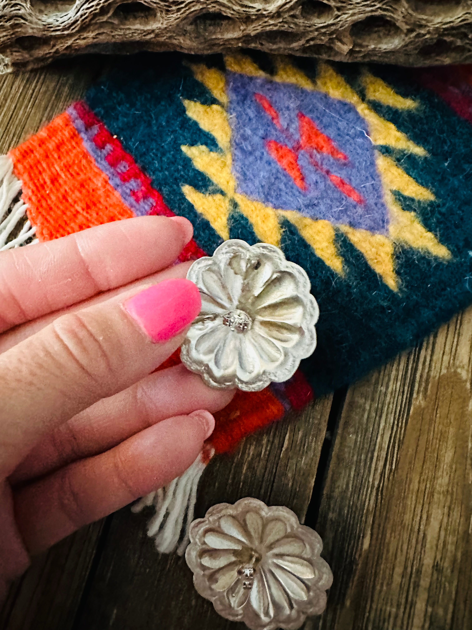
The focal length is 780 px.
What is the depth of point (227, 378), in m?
0.176
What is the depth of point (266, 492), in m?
0.181
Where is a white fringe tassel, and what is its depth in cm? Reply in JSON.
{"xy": [173, 510], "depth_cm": 17.8}
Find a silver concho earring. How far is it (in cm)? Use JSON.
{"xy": [250, 317], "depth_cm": 18.1}
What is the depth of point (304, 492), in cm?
18.0
